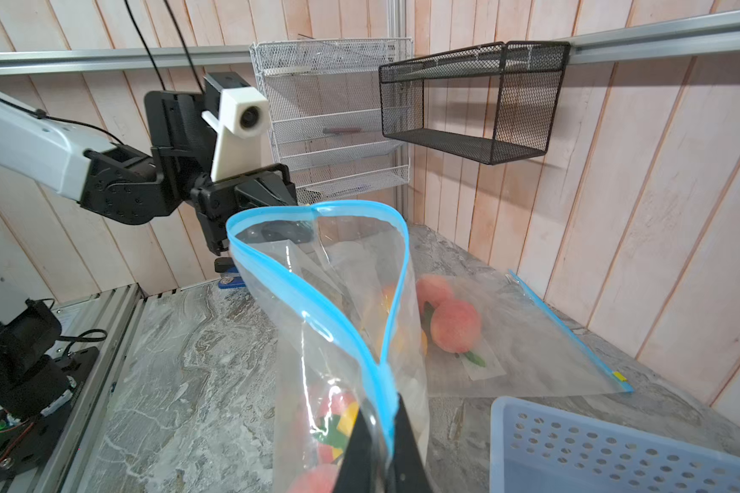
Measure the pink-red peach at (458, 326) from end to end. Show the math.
True size ≈ 7.4 cm
Endpoints: (430, 326), (481, 326)
Size in the image = 481 − 430 = 51 px
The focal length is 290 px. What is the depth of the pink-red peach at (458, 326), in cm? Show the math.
Depth = focal length × true size ÷ size in the image = 290 × 7.4 ÷ 51 = 42.1 cm
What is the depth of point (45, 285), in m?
0.63
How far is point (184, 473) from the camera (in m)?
0.34
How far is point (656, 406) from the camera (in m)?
0.35
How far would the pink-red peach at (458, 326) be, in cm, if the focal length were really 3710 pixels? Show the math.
Depth = focal length × true size ÷ size in the image = 3710 × 7.4 ÷ 51 = 538.3 cm
